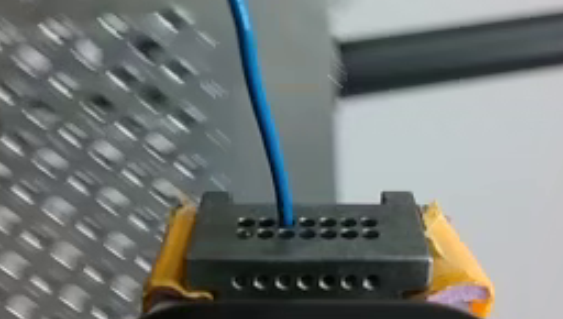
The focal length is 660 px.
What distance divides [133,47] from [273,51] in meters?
0.05

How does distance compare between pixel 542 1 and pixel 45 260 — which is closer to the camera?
pixel 45 260

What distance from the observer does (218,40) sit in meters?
0.25

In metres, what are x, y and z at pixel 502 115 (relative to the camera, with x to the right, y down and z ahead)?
(0.108, -0.022, 0.322)

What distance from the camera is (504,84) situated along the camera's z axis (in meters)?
0.32

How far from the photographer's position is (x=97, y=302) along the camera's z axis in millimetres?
276

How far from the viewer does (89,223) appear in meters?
0.26

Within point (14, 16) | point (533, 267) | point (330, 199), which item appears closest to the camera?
point (14, 16)

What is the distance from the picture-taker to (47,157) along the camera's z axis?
0.25m

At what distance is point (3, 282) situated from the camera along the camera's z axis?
0.26m

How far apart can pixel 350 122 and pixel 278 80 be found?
0.193 feet

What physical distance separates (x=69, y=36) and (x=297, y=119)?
0.09 metres

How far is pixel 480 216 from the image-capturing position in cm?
34.1

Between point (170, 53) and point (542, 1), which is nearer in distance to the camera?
point (170, 53)

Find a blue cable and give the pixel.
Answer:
(251, 53)

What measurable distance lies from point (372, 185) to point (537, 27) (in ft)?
0.36

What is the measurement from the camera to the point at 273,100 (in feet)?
0.86

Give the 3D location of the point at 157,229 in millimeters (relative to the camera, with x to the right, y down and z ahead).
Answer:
(-50, 29, 271)
